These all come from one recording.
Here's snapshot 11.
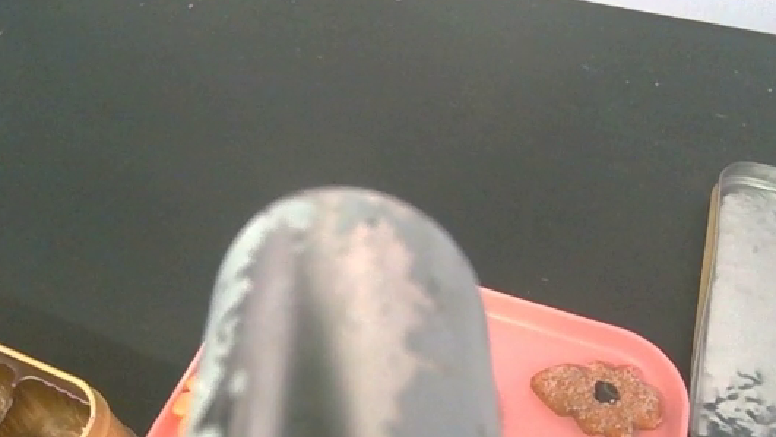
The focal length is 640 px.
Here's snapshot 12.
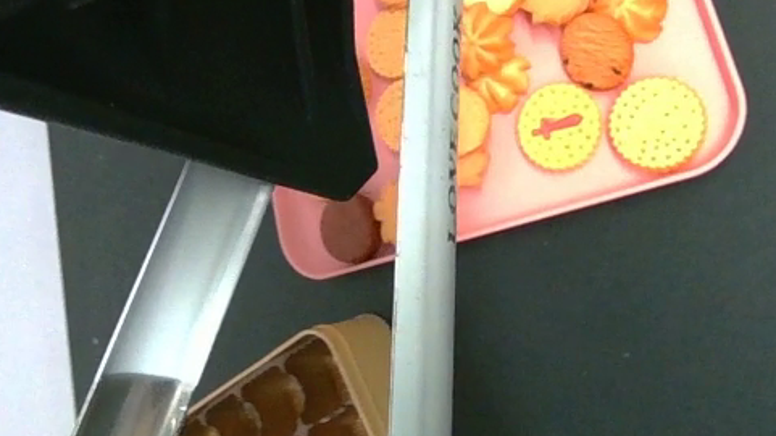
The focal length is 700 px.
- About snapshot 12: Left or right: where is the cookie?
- Right
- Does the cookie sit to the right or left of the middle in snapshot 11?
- Right
